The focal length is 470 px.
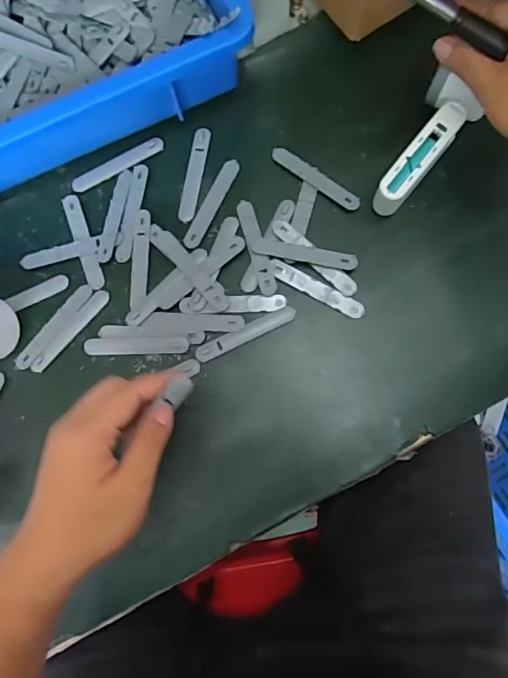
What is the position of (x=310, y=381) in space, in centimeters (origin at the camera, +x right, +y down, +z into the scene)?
(5.0, 3.7, 41.2)

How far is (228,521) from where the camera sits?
1.296 feet

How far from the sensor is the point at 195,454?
41.1 centimetres

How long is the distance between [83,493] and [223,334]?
0.183m

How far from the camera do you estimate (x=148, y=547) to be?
1.288ft

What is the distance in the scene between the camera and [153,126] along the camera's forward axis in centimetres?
46.6

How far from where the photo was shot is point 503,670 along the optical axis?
423 millimetres

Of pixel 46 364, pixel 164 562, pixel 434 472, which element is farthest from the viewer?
pixel 434 472

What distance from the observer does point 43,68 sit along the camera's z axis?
0.474 metres

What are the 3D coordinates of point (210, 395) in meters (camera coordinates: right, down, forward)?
(-0.038, 0.051, 0.419)

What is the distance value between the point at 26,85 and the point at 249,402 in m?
0.382

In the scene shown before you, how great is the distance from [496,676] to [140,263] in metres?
0.496

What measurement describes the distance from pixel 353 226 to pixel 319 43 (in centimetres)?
18.3

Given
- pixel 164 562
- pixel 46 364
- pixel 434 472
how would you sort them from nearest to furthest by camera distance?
pixel 164 562
pixel 46 364
pixel 434 472

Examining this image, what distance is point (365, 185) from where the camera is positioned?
44.3 centimetres

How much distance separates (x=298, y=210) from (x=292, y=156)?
0.054 metres

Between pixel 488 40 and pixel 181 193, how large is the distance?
27.6cm

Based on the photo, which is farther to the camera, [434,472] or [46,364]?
[434,472]

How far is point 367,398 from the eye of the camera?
1.346 ft

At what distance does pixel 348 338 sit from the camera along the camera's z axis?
0.419 meters

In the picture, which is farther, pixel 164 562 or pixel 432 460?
pixel 432 460

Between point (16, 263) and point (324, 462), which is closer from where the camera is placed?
point (324, 462)

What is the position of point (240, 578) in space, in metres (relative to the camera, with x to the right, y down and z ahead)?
(-0.015, 0.278, 0.540)
